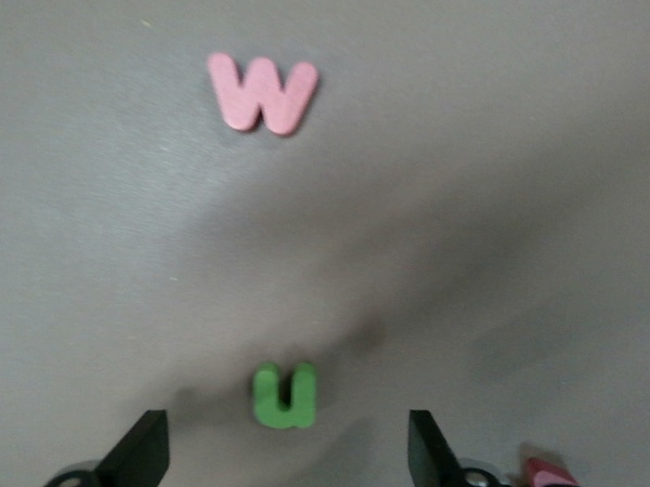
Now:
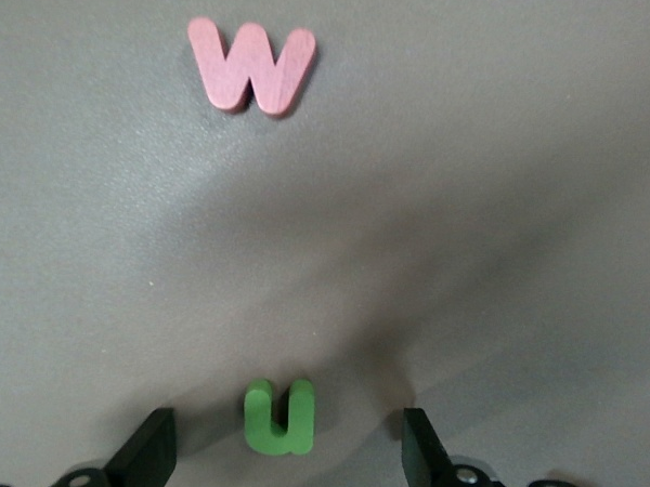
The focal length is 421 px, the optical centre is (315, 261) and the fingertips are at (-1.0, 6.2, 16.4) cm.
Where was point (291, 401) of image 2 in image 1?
[294, 381]
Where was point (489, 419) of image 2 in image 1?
[466, 397]
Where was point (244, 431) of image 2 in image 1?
[253, 407]
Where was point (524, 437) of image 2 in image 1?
[498, 414]
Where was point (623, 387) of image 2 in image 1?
[583, 369]
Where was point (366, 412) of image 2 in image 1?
[362, 391]
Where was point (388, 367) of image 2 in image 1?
[381, 352]
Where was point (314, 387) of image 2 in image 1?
[315, 369]
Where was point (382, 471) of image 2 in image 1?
[375, 444]
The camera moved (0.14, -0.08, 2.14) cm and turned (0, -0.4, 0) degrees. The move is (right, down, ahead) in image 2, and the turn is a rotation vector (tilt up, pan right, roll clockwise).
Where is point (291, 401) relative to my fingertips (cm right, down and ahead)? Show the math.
Match in image 1: (294, 381)
Lens distortion: small
Without the rotation = (294, 381) rotated by (0, 0.4, 0) degrees = (297, 381)
Shift in y = 381 − 401 = -20 px
Pixels from centre = 381 − 261 = 120 px
Depth = (focal length × move down − pixels from centre × move ahead) / shift = (421 × (-0.08) − 120 × 2.14) / (-20) = (-33.68 − 256.8) / (-20) = -290.48 / (-20) = 14.5 cm
Right of the camera = (x − centre x) × depth / focal length = (291 − 315) × 14.5 / 421 = -0.8 cm
Down from the camera = (y − centre y) × depth / focal length = (401 − 261) × 14.5 / 421 = 4.8 cm
From the fingertips = (right, down, depth) − fingertips = (-0.8, 4.8, 14.5) − (-1.0, 6.2, 16.4) = (0.2, -1.4, -1.9) cm
Between the fingers? maybe
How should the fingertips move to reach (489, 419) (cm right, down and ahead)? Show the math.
Match in image 1: (466, 397)
Lens distortion: small
Without the rotation = (466, 397) rotated by (0, 0.4, 0) degrees = (469, 397)
Shift in y = 397 − 419 = -22 px
Pixels from centre = 397 − 261 = 136 px
Depth = (focal length × move down − pixels from centre × move ahead) / shift = (421 × (-0.08) − 136 × 2.14) / (-22) = (-33.68 − 291.04) / (-22) = -324.72 / (-22) = 14.8 cm
Right of the camera = (x − centre x) × depth / focal length = (489 − 315) × 14.8 / 421 = 6.1 cm
Down from the camera = (y − centre y) × depth / focal length = (419 − 261) × 14.8 / 421 = 5.6 cm
From the fingertips = (right, down, depth) − fingertips = (6.1, 5.6, 14.8) − (-1.0, 6.2, 16.4) = (7.1, -0.6, -1.6) cm
Between the fingers? no
